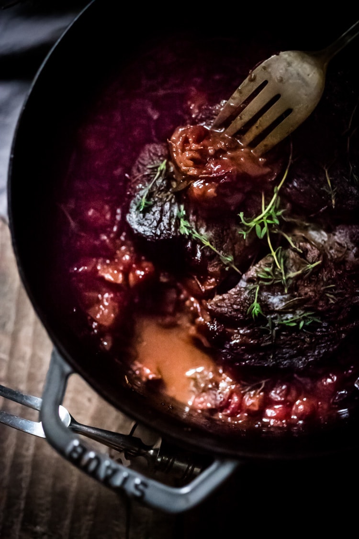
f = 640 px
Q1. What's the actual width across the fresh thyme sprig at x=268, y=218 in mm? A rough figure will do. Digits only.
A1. 23

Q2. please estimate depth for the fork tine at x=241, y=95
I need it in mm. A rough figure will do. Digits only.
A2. 362

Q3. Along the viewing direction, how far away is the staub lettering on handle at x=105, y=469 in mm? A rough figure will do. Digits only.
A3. 290

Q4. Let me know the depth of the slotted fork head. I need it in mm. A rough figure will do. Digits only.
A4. 356

